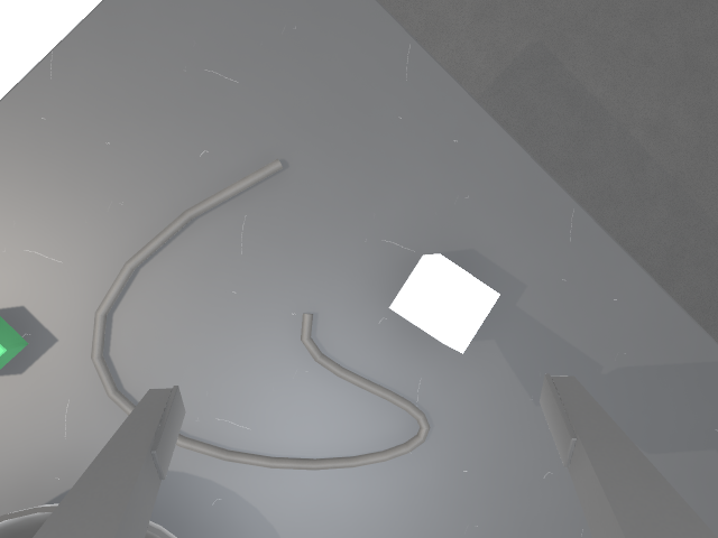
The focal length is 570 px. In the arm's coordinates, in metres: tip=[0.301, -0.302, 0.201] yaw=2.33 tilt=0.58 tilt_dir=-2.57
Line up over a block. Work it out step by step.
Block: at (444, 300)
Spot straight below the gripper: (320, 320)
Error right in the image ≈ 0.069 m
Error up in the image ≈ 0.012 m
Image right, in the arm's axes = (cos(yaw), sin(yaw)) = (cos(2.33), sin(2.33)) = (-0.688, 0.725)
Image up, in the arm's axes = (-sin(yaw), cos(yaw)) = (-0.725, -0.688)
Move = error right × image right + error up × image up = 0.069 × (-0.688, 0.725) + 0.012 × (-0.725, -0.688) = (-0.056, 0.042) m
Goal = tip + move = (0.301, -0.302) + (-0.056, 0.042) = (0.245, -0.260) m
Length of the move = √((-0.056)² + 0.042²) = 0.070 m
Lined up already (within 0.02 m)? 0.070 ≥ 0.02, so no
